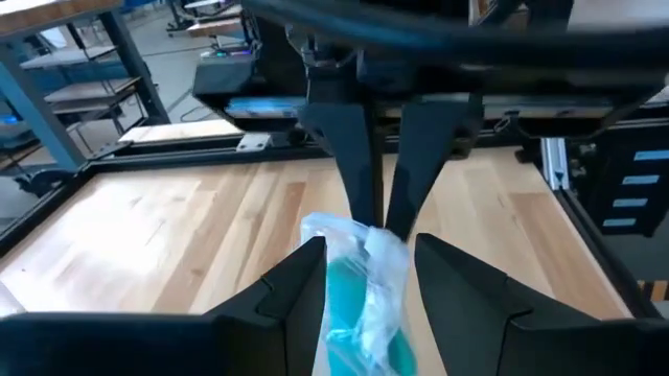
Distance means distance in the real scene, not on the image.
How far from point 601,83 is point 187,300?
38.8 centimetres

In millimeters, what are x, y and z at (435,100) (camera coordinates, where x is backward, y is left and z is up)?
(-131, -38, 35)

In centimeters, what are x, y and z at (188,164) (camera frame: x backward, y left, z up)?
(-59.7, 26.1, 4.7)

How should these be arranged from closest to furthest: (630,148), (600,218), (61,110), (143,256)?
(143,256)
(630,148)
(600,218)
(61,110)

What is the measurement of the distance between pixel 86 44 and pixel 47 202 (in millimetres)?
1680

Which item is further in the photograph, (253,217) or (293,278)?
(253,217)

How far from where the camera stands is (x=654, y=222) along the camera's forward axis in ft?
1.785

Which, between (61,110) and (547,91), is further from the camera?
(61,110)

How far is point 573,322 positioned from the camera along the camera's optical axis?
5.4cm

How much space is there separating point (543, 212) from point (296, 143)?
0.370 meters

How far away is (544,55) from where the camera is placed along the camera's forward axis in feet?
0.269

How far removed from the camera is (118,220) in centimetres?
50.1

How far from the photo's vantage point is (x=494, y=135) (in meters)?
0.509

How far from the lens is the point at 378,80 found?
13.2 centimetres

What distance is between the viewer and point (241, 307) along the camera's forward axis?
0.061 meters

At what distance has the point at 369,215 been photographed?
13.9cm

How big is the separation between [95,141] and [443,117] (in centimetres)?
186.5

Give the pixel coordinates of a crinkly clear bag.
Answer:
(368,274)
